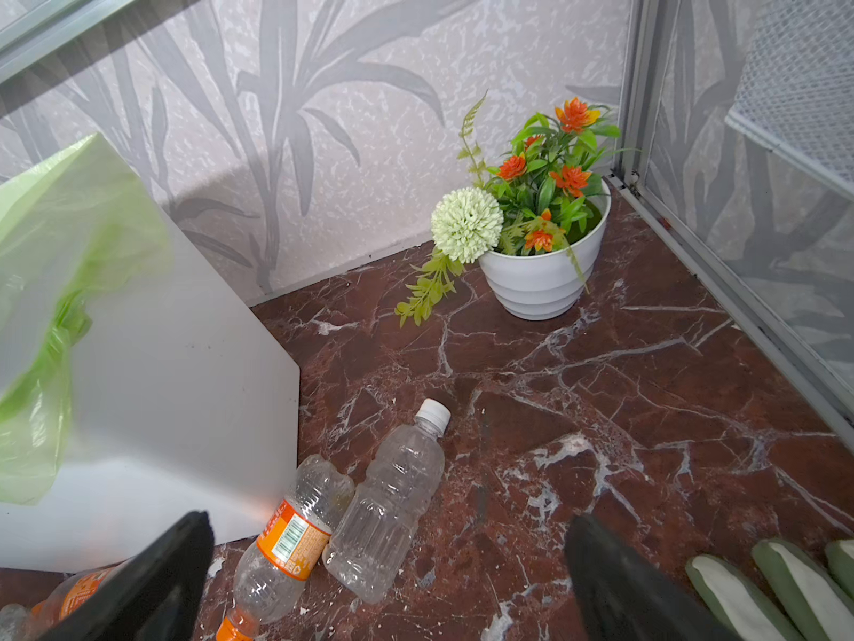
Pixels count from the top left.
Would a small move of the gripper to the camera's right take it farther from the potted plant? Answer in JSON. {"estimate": "no"}
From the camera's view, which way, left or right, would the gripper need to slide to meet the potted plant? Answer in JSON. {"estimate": "right"}
